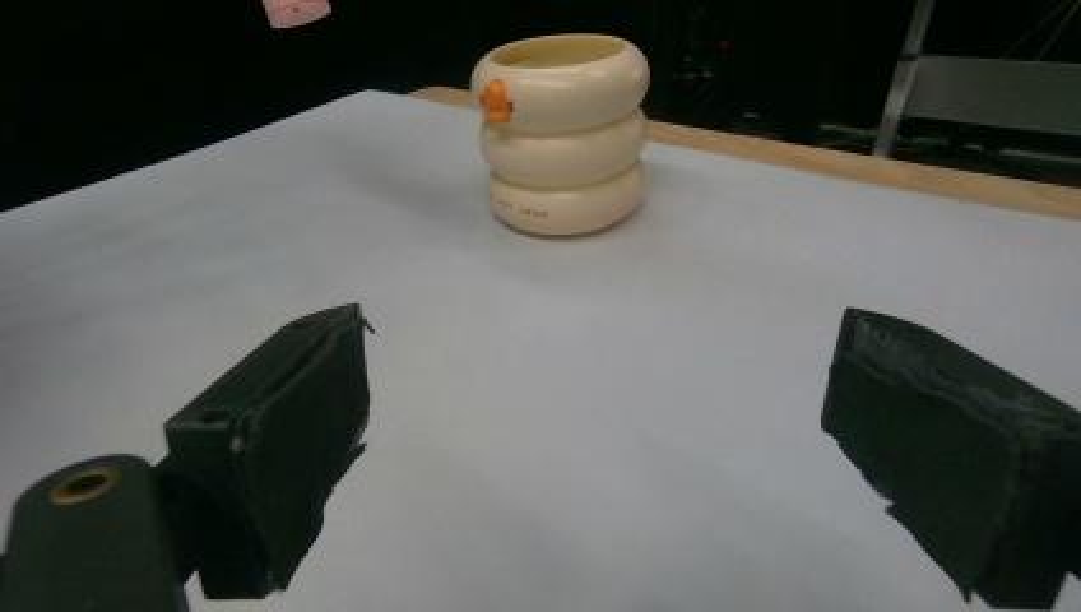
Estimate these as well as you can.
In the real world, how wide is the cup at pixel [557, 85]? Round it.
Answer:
9 centimetres
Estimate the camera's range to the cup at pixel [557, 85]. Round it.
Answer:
29 centimetres
